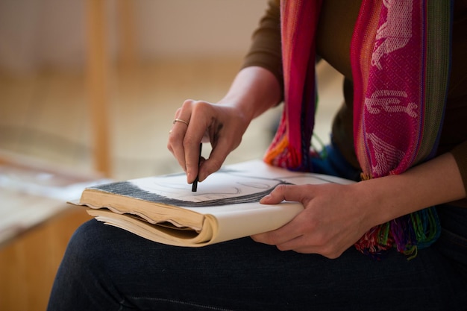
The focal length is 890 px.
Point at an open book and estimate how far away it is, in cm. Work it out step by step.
Pixel: (199, 207)
Endpoints: (74, 203), (349, 183)
Span in pixels = sqrt((349 - 74)^2 + (203 - 183)^2) = 276 px
Physical span ≈ 37.0 cm
Depth = focal length * physical span / span in pixels = 890 * 37.0 / 276 = 119.3 cm
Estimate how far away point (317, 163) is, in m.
1.515
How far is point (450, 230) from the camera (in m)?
1.305
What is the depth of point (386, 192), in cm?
124.0
